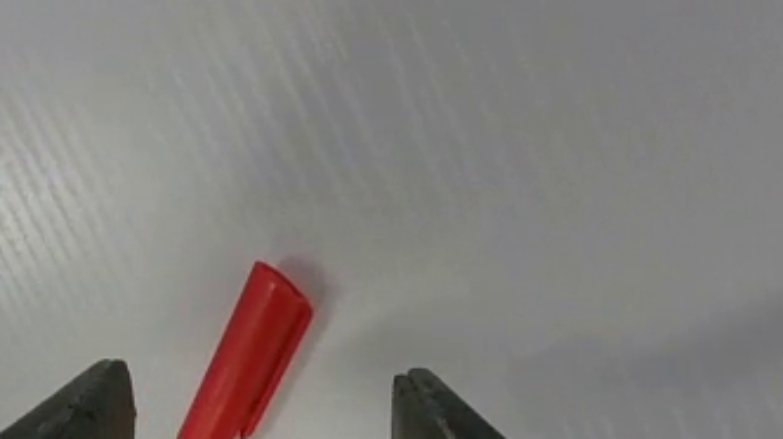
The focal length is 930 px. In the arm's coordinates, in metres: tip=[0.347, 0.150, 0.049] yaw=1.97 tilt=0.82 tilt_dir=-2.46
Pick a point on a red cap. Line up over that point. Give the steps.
Red cap: at (272, 315)
Going straight down, the gripper lands at: (340, 339)
Gap right in the picture: about -0.012 m
Gap up in the picture: about 0.005 m
Picture right, in the arm's axes = (cos(yaw), sin(yaw)) = (cos(1.97), sin(1.97)) = (-0.389, 0.921)
Picture up, in the arm's axes = (-sin(yaw), cos(yaw)) = (-0.921, -0.389)
Move = gap right * picture right + gap up * picture up = -0.012 * (-0.389, 0.921) + 0.005 * (-0.921, -0.389) = (0.000, -0.013) m
Target = tip + move = (0.347, 0.150) + (0.000, -0.013) = (0.347, 0.137) m
Distance to move = sqrt(0.000^2 + (-0.013)^2) = 0.013 m
Lined up to begin with (within 0.02 m)? 0.013 < 0.02, so yes
